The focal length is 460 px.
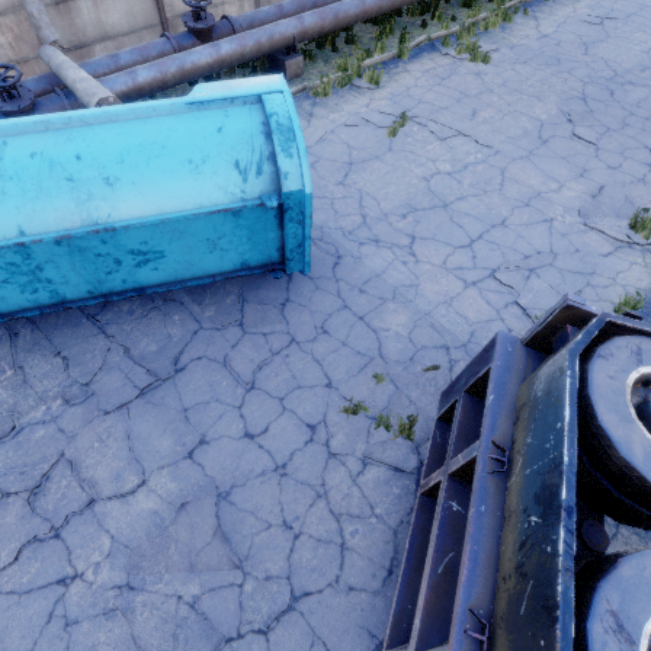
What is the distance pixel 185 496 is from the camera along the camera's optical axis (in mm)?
5509

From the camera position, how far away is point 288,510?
5.49 metres

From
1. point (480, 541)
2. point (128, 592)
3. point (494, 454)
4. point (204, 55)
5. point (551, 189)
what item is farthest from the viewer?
point (204, 55)

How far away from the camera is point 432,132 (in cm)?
1022

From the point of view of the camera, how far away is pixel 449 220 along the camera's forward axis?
8.53m

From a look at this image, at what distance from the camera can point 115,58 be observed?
949 cm

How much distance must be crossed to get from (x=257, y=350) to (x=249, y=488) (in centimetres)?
194

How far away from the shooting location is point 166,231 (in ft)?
18.8

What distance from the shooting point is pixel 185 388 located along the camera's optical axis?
637cm

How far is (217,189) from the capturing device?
5.52m

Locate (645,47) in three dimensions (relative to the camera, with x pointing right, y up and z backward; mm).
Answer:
(8976, 7832, -12992)

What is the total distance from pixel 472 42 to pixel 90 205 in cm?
1161

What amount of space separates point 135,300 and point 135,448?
2468 millimetres

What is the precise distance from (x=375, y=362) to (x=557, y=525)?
13.1 ft

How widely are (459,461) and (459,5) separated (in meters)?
15.9

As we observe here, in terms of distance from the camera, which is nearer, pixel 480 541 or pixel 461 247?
pixel 480 541

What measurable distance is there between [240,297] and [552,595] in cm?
574

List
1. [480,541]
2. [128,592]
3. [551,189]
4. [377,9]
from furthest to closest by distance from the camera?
1. [377,9]
2. [551,189]
3. [128,592]
4. [480,541]

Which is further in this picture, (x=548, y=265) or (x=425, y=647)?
(x=548, y=265)

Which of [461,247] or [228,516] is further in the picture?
[461,247]

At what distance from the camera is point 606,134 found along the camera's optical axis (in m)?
10.3

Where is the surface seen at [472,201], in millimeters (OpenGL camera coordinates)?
(2799, 2383, -8859)

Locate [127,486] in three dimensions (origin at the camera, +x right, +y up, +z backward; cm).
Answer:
(-237, -190, -556)
